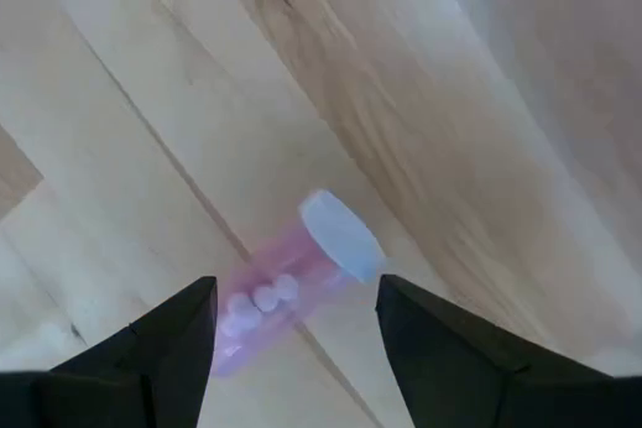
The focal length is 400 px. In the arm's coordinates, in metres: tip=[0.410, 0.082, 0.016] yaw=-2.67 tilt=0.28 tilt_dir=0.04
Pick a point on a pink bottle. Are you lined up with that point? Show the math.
Pink bottle: at (288, 278)
Going straight down, the gripper lands at: (310, 270)
Gap right in the image ≈ -0.006 m
Gap up in the image ≈ -0.004 m
Image right, in the arm's axes = (cos(yaw), sin(yaw)) = (cos(-2.67), sin(-2.67)) = (-0.891, -0.454)
Image up, in the arm's axes = (-sin(yaw), cos(yaw)) = (0.454, -0.891)
Move = gap right · image right + gap up · image up = -0.006 · (-0.891, -0.454) + (-0.004) · (0.454, -0.891) = (0.004, 0.006) m
New position = tip + move = (0.410, 0.082) + (0.004, 0.006) = (0.414, 0.088) m
Length of the move = √(0.004² + 0.006²) = 0.007 m
Lined up (within 0.02 m)? 0.007 < 0.02, so yes
